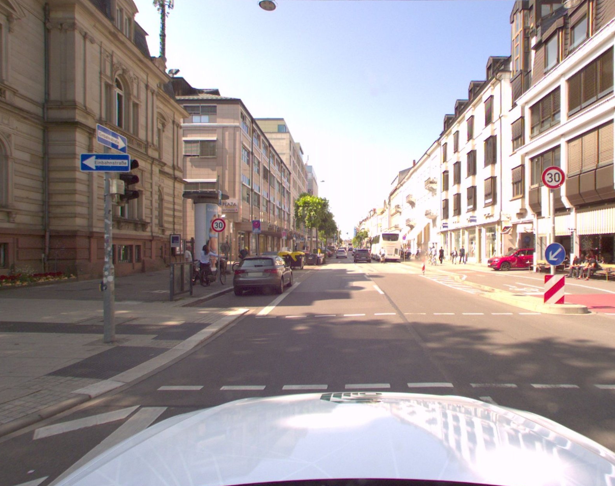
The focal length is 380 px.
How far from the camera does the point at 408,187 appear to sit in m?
68.1

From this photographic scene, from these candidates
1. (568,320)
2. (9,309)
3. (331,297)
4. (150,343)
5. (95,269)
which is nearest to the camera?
(150,343)

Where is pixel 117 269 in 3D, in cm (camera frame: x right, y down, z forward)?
(-944, 134, 2024)

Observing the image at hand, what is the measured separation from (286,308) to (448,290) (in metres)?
7.03

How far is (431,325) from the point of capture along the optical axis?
7.26m

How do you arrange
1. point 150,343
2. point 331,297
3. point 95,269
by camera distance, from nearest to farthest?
point 150,343 → point 331,297 → point 95,269

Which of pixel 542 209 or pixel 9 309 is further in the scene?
pixel 542 209

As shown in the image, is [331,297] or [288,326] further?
[331,297]

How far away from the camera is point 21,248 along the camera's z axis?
16.2 metres

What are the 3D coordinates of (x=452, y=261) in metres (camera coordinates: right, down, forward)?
(14.46, 1.83, 36.01)

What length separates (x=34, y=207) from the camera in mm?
17011

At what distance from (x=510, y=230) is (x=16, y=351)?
28480 mm

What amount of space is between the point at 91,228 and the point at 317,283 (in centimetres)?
1035

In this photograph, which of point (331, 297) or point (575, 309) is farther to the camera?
point (331, 297)

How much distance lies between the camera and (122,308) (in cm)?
1017

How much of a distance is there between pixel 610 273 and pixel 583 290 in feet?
15.9

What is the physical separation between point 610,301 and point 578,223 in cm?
1049

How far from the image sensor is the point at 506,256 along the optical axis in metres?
24.8

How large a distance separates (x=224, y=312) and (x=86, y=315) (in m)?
3.01

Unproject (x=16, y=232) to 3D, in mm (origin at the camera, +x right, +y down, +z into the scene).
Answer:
(-11046, -393, 15810)

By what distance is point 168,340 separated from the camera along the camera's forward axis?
6.78 metres

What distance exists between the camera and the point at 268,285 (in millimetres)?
13470

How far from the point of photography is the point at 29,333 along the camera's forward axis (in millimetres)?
7253
